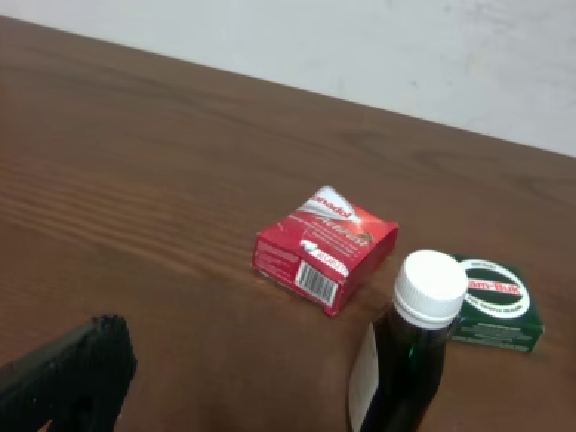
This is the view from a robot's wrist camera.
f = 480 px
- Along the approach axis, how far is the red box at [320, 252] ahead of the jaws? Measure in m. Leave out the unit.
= 0.188
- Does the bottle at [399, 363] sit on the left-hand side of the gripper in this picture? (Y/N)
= N
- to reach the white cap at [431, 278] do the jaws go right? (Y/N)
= Y
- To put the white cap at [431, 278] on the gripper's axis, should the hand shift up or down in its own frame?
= down
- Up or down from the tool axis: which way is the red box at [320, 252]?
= down
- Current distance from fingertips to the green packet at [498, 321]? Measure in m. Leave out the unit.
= 0.250
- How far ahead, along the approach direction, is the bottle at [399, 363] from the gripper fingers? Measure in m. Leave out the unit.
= 0.084
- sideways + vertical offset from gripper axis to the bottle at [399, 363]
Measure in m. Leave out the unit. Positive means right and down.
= (0.023, 0.101)
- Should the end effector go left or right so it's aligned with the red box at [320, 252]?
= left
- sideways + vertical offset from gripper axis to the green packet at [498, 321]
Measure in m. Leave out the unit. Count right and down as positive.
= (0.098, 0.157)
